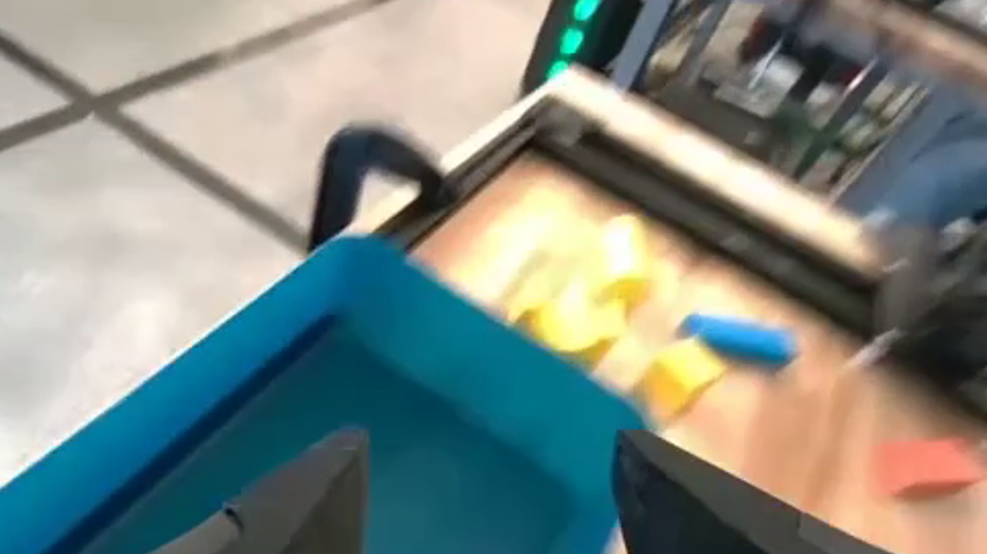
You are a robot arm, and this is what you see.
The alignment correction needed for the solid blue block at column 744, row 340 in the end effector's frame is 19.7 cm right and 9.6 cm down.
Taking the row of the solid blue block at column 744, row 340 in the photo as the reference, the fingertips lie below it.
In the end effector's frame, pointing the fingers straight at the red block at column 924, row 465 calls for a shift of 29.7 cm right and 15.9 cm down.
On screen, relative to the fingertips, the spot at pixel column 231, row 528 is lower.
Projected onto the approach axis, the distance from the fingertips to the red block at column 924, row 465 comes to 27.1 cm.
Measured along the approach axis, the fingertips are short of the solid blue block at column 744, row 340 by 33.2 cm.
